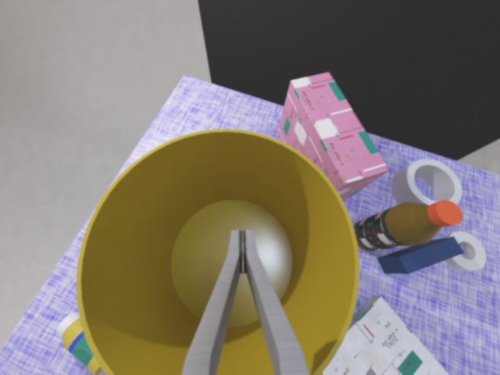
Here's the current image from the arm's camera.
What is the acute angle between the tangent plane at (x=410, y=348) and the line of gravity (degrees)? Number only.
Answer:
90
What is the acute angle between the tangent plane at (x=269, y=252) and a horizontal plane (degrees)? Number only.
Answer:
0
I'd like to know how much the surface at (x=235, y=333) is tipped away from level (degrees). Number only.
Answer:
87
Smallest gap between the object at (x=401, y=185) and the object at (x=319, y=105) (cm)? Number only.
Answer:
11
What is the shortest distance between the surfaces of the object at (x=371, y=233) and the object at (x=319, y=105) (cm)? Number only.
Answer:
5
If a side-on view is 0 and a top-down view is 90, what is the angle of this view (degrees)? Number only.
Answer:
69
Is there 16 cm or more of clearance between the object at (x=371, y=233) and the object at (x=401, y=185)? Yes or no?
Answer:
no
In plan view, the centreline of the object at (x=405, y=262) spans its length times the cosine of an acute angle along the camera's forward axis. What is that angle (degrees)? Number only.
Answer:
68
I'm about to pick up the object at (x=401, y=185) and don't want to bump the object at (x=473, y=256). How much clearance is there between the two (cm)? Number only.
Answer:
4
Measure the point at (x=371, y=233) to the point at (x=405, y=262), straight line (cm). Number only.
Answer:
7
